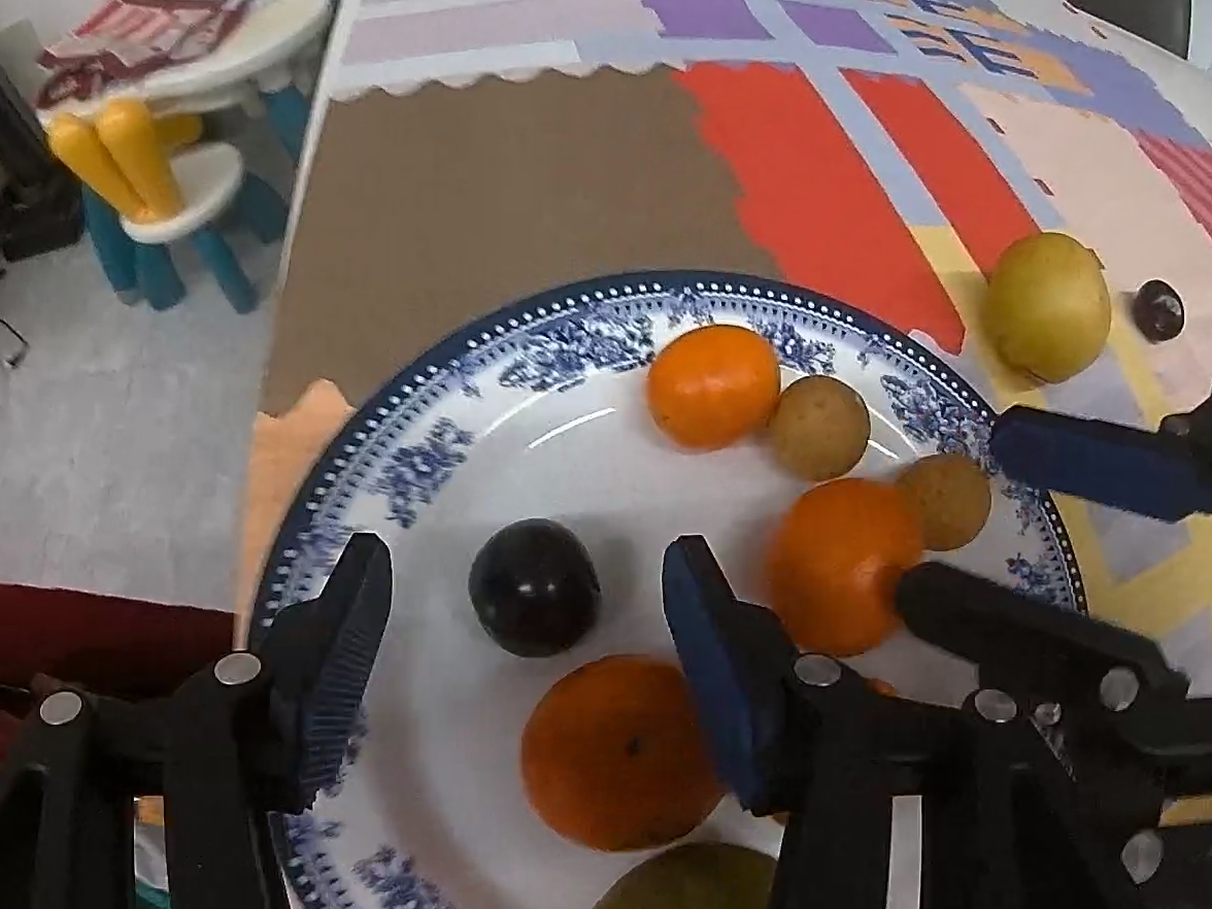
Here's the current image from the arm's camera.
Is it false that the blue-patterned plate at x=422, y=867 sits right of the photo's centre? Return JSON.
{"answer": "yes"}
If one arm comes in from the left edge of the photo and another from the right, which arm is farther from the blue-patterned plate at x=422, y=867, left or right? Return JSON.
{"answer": "right"}
